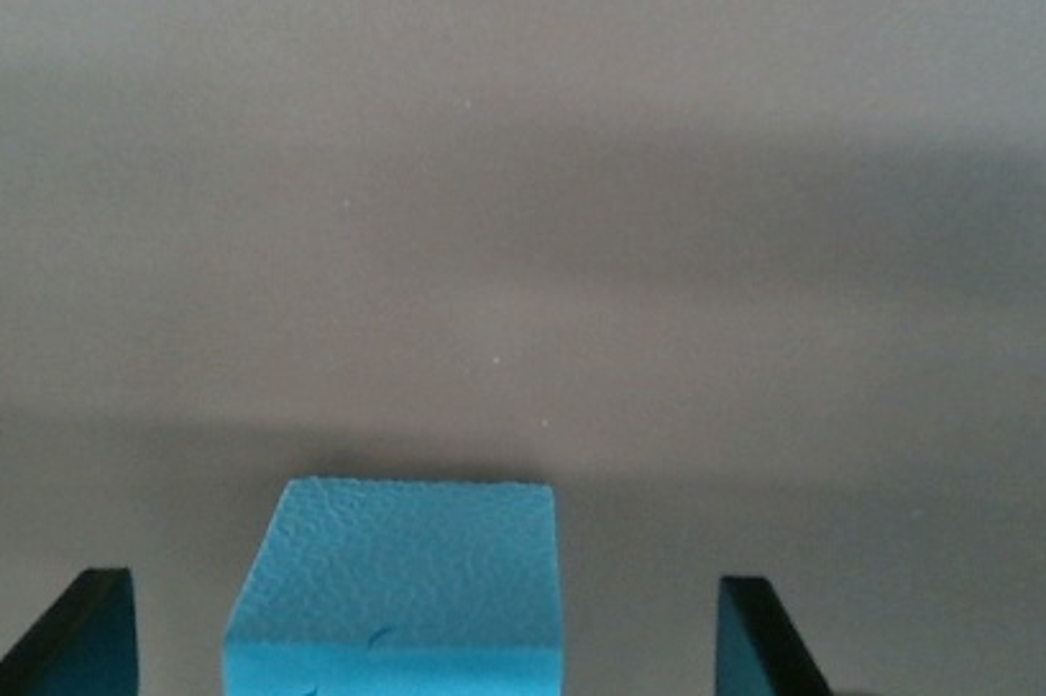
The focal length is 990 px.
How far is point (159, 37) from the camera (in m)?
0.194
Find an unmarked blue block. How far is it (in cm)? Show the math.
Location: (395, 656)
Endpoints: (223, 661), (561, 661)
Size in the image = 561 − 223 = 338 px
True size ≈ 5.7 cm
Distance from the camera = focal length × true size ÷ size in the image = 990 × 5.7 ÷ 338 = 16.7 cm
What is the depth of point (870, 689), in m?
0.231
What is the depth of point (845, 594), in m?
0.225
